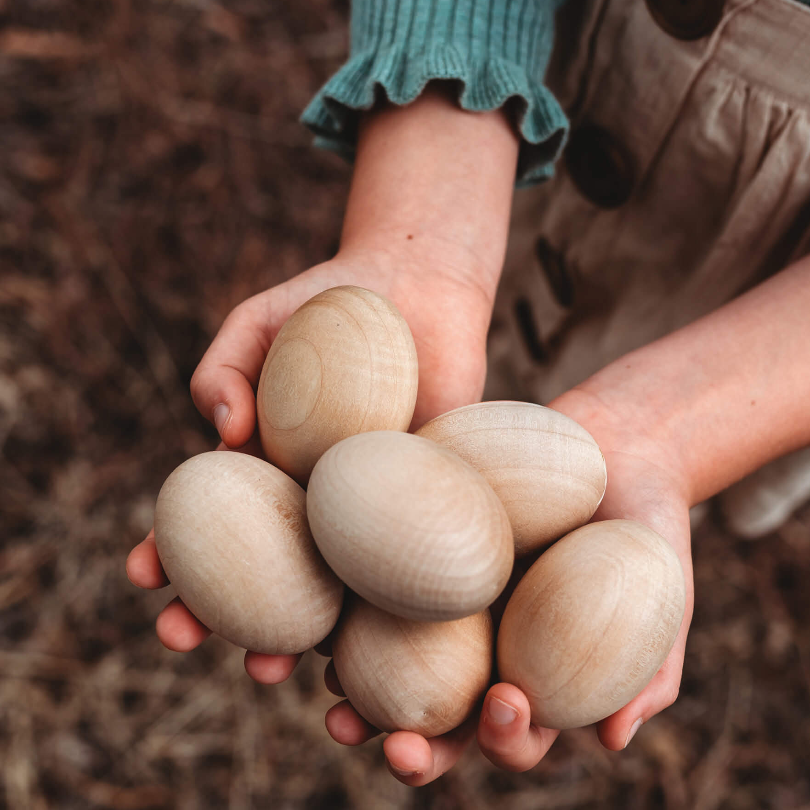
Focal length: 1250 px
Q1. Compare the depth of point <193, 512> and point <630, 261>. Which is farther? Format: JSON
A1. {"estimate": "point <630, 261>"}

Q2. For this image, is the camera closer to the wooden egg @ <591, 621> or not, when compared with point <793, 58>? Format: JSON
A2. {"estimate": true}

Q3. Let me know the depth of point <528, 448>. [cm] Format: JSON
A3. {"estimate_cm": 35.3}

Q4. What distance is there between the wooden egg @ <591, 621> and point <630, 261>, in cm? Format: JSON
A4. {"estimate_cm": 18.3}

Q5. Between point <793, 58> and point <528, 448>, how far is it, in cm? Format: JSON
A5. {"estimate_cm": 14.8}

